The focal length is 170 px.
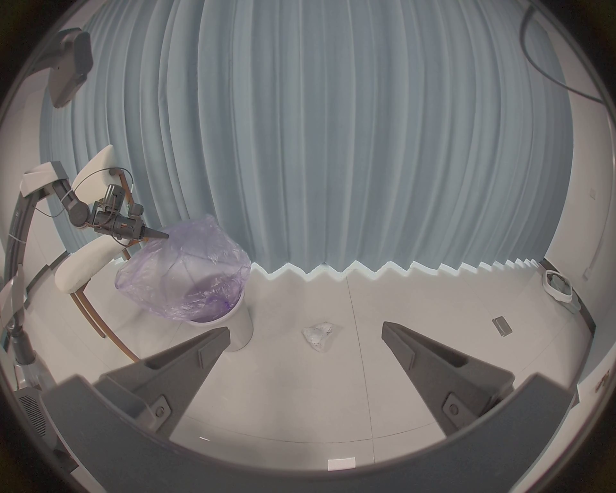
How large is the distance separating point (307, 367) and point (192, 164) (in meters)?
0.973

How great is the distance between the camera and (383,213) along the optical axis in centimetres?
71.4

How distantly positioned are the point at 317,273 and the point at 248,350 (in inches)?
20.84

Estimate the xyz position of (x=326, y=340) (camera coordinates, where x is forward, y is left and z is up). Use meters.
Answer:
(0.556, -0.072, -0.337)

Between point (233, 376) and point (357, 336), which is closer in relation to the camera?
point (233, 376)

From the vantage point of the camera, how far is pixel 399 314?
0.661 metres

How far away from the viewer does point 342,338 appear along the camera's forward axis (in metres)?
0.596

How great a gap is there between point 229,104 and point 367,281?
3.554 feet

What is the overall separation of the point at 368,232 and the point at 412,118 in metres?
0.554

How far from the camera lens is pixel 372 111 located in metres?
0.511

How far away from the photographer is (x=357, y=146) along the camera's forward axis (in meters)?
0.569

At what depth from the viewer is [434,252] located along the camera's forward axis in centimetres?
82.4

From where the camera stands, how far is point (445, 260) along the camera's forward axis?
2.768 ft

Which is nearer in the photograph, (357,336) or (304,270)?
(357,336)

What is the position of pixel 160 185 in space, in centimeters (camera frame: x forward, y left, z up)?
(67.4, 77.5, 33.0)

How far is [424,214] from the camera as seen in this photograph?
699 mm

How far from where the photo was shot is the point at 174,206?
0.763 metres

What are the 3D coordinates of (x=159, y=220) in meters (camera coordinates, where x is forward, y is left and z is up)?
(0.806, 0.899, 0.162)

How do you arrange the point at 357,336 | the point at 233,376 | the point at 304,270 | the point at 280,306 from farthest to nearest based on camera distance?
the point at 304,270 → the point at 280,306 → the point at 357,336 → the point at 233,376

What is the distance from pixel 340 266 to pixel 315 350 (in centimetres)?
43.6

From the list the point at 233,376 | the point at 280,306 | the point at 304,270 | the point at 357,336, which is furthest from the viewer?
the point at 304,270

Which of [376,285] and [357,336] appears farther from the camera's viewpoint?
[376,285]

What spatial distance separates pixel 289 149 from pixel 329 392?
0.898 meters
